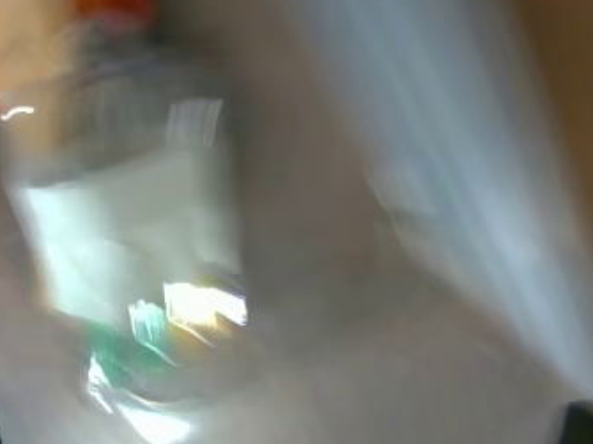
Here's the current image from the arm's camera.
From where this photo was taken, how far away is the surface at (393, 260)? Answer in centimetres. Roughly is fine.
25 centimetres
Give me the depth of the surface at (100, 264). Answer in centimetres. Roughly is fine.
20 centimetres
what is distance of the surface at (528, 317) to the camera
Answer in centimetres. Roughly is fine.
27 centimetres
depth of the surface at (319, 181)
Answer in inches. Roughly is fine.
9 inches
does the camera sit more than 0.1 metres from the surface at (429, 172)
yes
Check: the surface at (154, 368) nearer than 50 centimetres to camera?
yes
